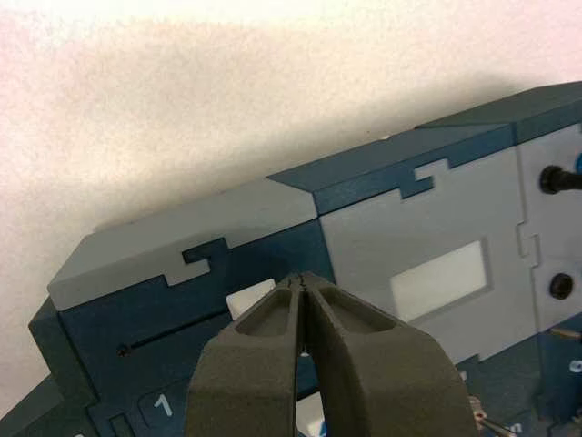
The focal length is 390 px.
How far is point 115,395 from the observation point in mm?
141

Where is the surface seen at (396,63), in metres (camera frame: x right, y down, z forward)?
(0.066, -0.097, 0.248)

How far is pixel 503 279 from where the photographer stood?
19.2 cm

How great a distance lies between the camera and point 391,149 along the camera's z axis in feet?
0.62

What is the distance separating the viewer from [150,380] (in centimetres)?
14.4

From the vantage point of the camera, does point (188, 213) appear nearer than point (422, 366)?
No

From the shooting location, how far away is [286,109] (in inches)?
9.11

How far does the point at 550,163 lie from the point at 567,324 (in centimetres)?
8.9

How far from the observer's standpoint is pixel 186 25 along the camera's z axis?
8.11 inches

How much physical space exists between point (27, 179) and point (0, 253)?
4.1 cm

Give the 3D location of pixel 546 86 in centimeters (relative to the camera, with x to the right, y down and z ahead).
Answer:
(16.8, -8.7, 26.4)

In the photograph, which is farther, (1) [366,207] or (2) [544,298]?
(2) [544,298]

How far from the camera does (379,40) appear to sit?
9.53 inches

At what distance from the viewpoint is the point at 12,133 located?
18.9 cm

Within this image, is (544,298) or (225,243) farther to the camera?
(544,298)

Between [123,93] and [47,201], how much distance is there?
69 millimetres

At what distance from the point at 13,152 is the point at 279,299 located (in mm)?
170
